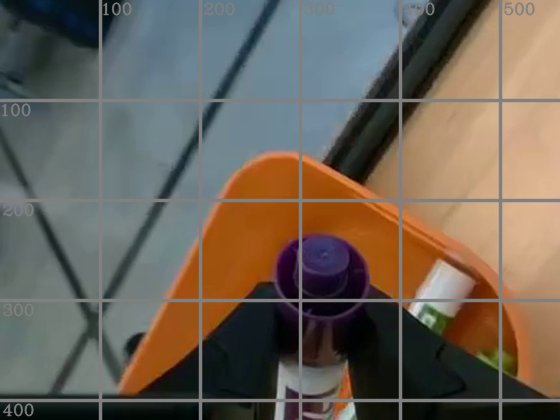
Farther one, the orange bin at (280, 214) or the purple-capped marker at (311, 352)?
The orange bin is further.
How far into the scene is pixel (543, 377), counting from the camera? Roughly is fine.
Maybe 19 cm.
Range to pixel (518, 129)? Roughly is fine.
Maybe 22 cm.
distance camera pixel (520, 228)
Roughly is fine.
Close to 21 cm.
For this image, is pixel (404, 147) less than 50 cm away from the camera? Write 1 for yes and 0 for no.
1
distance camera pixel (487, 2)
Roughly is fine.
It's about 24 cm away.
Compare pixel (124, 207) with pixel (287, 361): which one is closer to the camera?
Pixel (287, 361) is in front.
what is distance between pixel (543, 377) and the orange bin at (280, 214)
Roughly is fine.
Best guess: 13 cm.
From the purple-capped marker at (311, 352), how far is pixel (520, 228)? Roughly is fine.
~16 cm
